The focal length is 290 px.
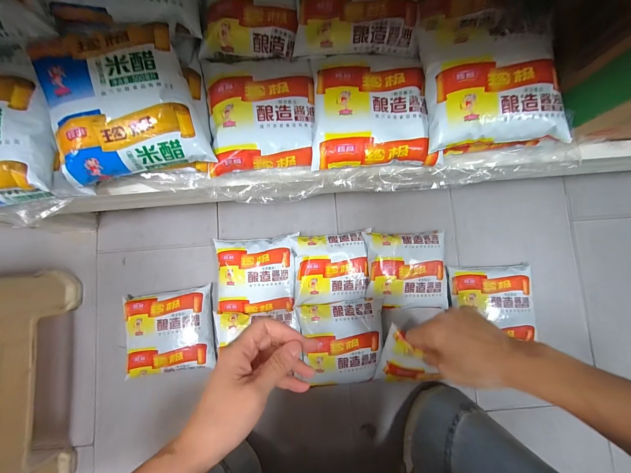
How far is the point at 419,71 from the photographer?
0.297 metres

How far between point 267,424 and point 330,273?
0.256 meters

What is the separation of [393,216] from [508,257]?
209 millimetres

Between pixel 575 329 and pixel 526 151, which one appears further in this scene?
pixel 575 329

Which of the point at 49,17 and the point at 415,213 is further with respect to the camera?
the point at 415,213

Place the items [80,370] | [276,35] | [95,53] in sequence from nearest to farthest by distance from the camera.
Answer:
[95,53] → [276,35] → [80,370]

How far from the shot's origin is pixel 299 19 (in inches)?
11.58

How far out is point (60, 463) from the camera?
42.0 cm

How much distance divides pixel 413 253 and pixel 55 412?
2.028 feet

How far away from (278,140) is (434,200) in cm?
32.3

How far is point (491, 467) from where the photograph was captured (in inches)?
9.11

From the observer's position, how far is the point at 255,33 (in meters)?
0.293

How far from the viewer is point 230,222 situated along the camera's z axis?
0.486 m

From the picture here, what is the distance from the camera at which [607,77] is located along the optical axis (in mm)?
246

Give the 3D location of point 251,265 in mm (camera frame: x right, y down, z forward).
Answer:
(-99, 45, 446)

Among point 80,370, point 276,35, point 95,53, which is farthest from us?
point 80,370

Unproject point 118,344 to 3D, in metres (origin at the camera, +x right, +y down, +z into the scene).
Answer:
(-0.325, 0.178, 0.470)

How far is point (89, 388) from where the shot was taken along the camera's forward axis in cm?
45.5

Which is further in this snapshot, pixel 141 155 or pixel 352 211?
pixel 352 211

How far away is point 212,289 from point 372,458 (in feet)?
1.194

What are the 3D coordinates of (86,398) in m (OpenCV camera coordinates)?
(-0.364, 0.257, 0.453)

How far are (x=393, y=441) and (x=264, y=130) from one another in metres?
0.485

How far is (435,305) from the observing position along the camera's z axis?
467mm
